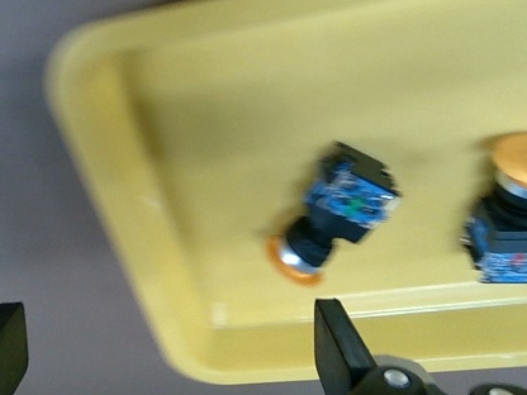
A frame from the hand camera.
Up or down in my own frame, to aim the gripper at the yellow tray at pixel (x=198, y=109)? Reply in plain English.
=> For pointing at the yellow tray at pixel (x=198, y=109), the required vertical shift in the gripper's frame is up.
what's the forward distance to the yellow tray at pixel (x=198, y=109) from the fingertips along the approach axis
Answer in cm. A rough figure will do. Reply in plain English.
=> Along the tool axis, the yellow tray at pixel (x=198, y=109) sits beyond the tool tip by 11 centimeters.
